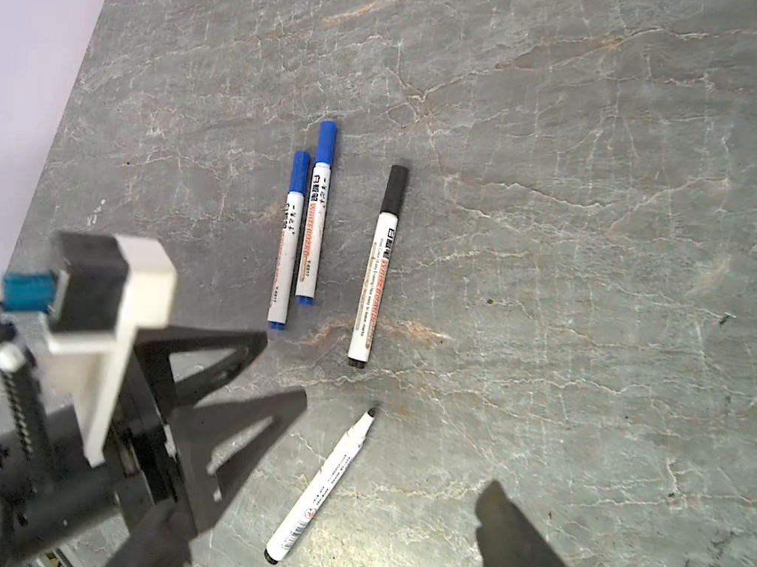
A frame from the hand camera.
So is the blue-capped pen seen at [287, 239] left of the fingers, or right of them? left
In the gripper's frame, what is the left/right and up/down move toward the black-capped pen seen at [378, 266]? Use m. right: 0.035 m, down: 0.083 m
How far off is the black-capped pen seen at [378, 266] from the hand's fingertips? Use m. 0.259 m
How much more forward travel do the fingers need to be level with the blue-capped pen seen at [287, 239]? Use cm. 29.8 cm
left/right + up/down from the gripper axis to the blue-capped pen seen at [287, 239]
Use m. left: 0.032 m, down: 0.090 m
